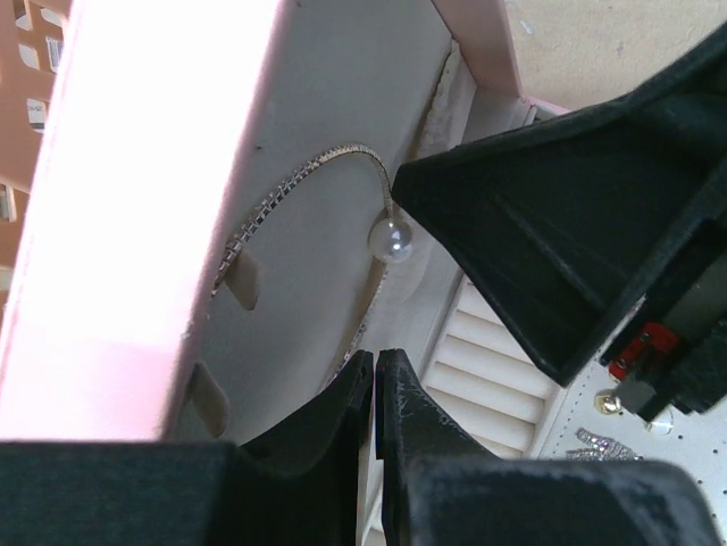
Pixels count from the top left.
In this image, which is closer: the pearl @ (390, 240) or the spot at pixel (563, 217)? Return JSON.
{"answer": "spot at pixel (563, 217)"}
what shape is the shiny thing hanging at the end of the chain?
round, like a ball
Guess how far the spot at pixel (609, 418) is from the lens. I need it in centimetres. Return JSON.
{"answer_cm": 28.9}
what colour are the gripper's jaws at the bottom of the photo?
black
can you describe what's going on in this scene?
the camera is looking down into an open case that seems to hold jewellery, with a chain draped over a slot in a panel and padded rolls further down. the gripper's jaws are at the bottom edge, and another dark gripper-like part reaches in from the right. a few small shiny pieces lie on a pale surface at the lower right.
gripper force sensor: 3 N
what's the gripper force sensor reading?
3 N
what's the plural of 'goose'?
geese
